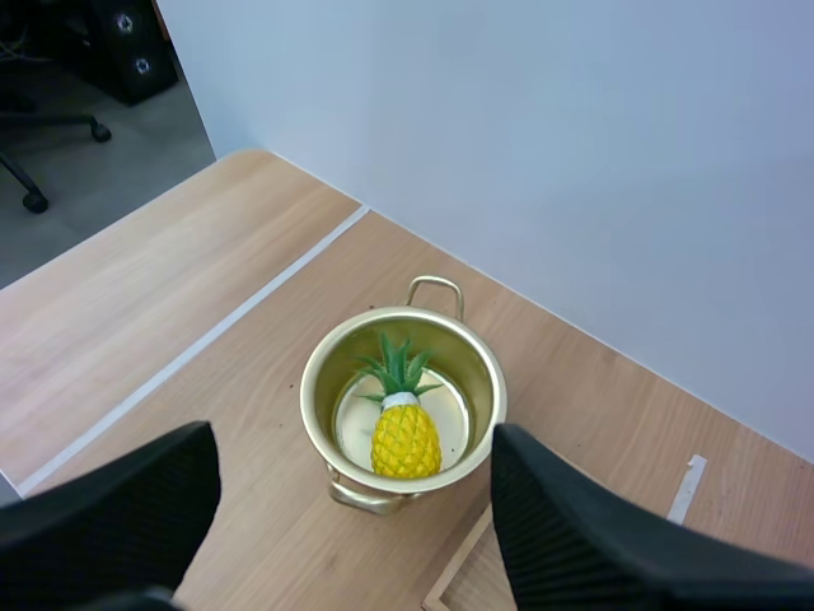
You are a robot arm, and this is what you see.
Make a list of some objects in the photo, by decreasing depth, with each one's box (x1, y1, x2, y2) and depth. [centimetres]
- gold metal pot: [300, 276, 506, 516], 44.8 cm
- yellow toy pineapple: [359, 334, 441, 479], 38.4 cm
- wooden tray: [422, 505, 516, 611], 37.3 cm
- black office chair: [0, 423, 221, 611], 8.4 cm
- black office chair: [491, 425, 814, 611], 7.3 cm

